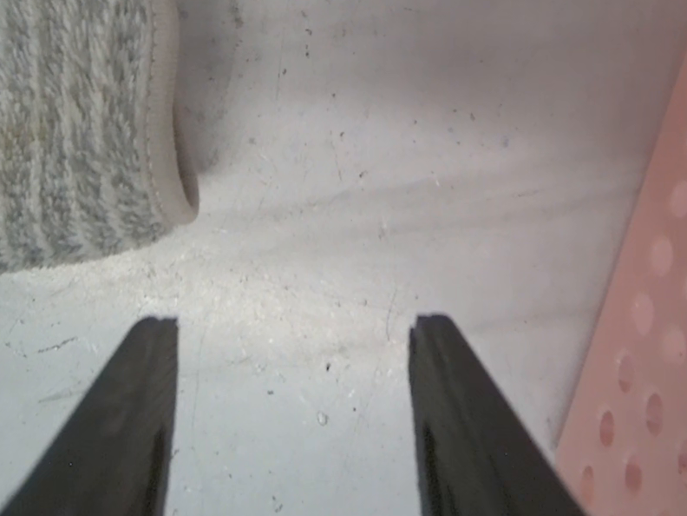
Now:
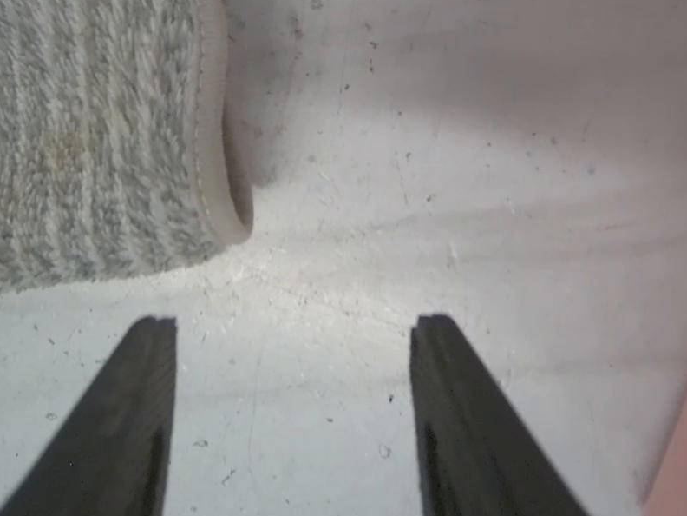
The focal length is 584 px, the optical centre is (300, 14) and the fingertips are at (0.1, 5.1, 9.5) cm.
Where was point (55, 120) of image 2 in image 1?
[4, 111]
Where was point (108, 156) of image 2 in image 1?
[59, 144]
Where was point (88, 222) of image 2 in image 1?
[36, 210]
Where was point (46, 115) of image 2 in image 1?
out of view
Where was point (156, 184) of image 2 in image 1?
[107, 169]
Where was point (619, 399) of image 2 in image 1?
[534, 352]
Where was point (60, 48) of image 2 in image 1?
[13, 40]
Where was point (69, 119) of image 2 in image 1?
[19, 109]
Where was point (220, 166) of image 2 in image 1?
[170, 149]
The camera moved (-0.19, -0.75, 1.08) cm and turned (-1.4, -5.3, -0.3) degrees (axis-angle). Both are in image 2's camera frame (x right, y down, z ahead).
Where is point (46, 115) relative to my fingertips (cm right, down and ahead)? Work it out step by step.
Same point in image 1: out of view, so can't triangulate
Depth ≈ 15.6 cm
Right of the camera ≈ -6.8 cm
Down from the camera ≈ 2.5 cm
Offset = (right, down, depth) − fingertips = (-6.8, 2.5, 15.6) − (0.1, 5.1, 9.5) = (-6.9, -2.6, 6.1) cm
Would closing now pinch that exact spot? no
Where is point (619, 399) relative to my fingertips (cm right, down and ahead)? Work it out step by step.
Same point in image 1: (534, 352)
Lens distortion: small
Without the rotation = (534, 352) rotated by (1.4, 5.3, 0.3) degrees = (594, 348)
Shift in y = 348 − 399 = -51 px
Pixels from centre = 348 − 14 = 334 px
Depth = (focal length × move down − pixels from centre × move ahead) ÷ shift = (584 × (-0.75) − 334 × 1.08) ÷ (-51) = (-438 − 360.72) ÷ (-51) = -798.72 ÷ (-51) = 15.7 cm
Right of the camera ≈ 8.6 cm
Down from the camera ≈ 9.7 cm
Offset = (right, down, depth) − fingertips = (8.6, 9.7, 15.7) − (0.1, 5.1, 9.5) = (8.5, 4.6, 6.2) cm
Would closing now pinch that exact spot? no
